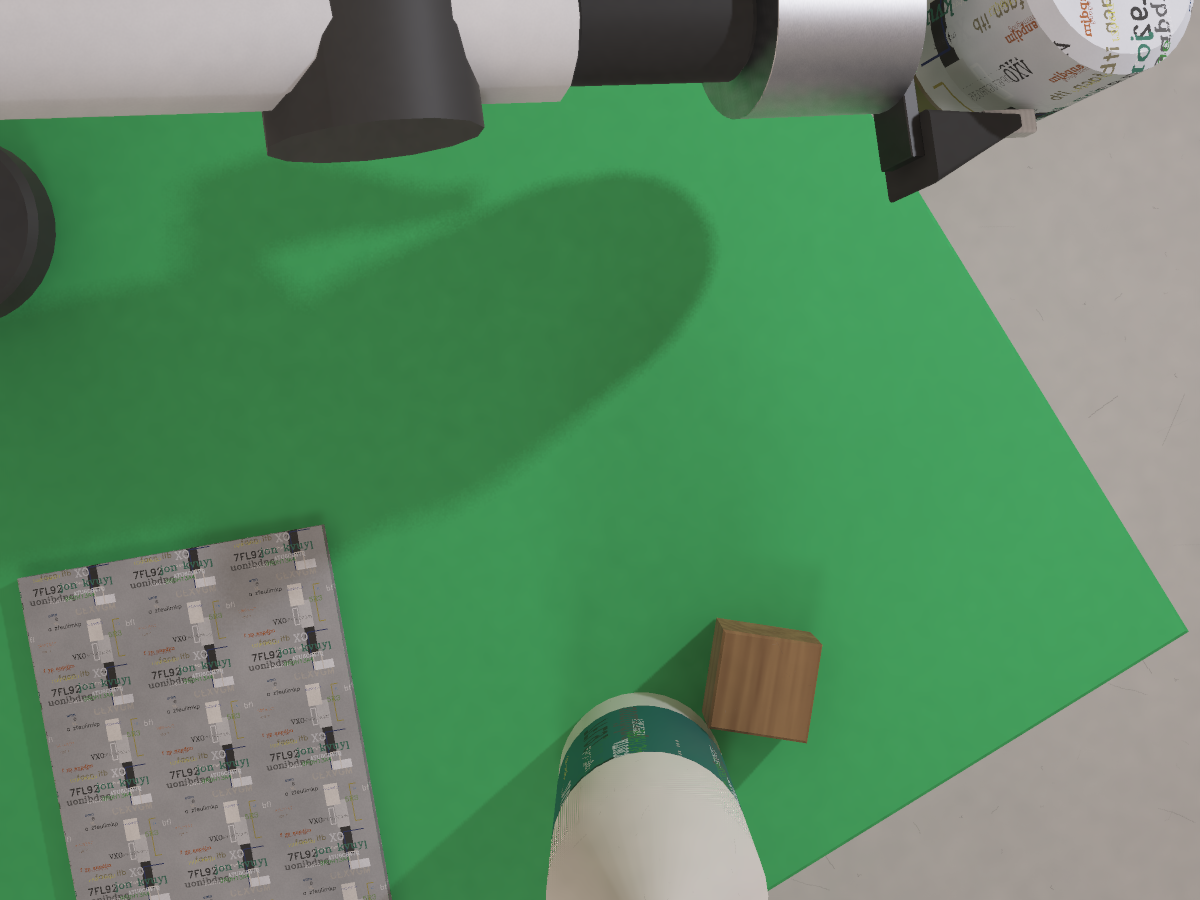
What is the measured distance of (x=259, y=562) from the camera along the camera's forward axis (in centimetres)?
87.7

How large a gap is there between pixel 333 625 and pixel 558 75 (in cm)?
39.1

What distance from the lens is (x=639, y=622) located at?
2.912 feet

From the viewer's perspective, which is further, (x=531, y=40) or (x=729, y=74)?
(x=729, y=74)

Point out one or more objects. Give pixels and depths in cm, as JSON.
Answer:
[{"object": "block", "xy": [761, 680], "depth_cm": 83.8}]

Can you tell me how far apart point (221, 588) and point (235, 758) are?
0.296ft

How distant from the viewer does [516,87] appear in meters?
0.58

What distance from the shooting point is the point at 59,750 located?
34.62 inches

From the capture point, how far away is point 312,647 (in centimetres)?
87.8

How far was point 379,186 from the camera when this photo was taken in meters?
0.88

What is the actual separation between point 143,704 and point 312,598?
106 mm

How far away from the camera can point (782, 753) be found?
88.9 centimetres

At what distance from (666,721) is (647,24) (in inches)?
14.18

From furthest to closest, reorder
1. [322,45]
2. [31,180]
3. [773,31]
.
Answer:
1. [31,180]
2. [773,31]
3. [322,45]

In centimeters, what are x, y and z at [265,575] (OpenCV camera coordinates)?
(-17.6, 6.6, 87.7)

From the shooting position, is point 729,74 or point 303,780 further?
point 303,780

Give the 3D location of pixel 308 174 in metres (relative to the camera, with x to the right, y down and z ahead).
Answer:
(-0.154, -0.146, 0.882)

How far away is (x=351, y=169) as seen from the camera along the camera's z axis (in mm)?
882
